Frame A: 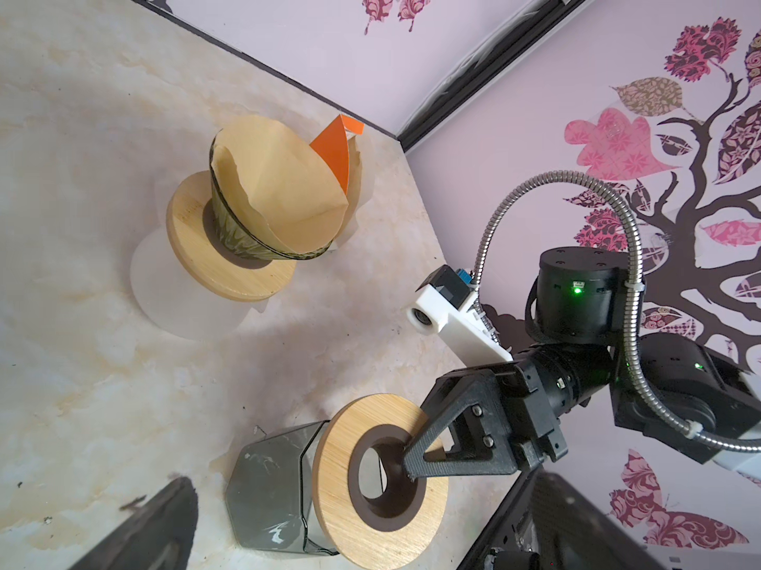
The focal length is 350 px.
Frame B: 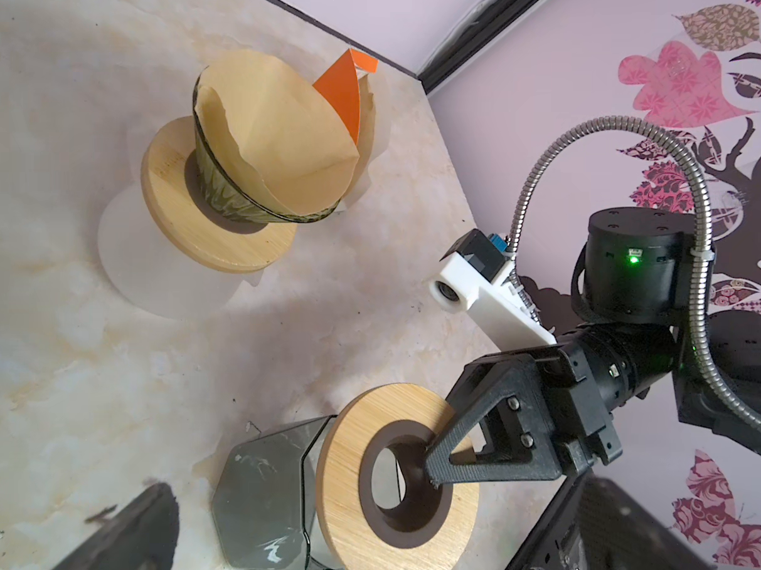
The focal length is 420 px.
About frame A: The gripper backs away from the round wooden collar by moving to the right.
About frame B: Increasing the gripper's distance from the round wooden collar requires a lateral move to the right.
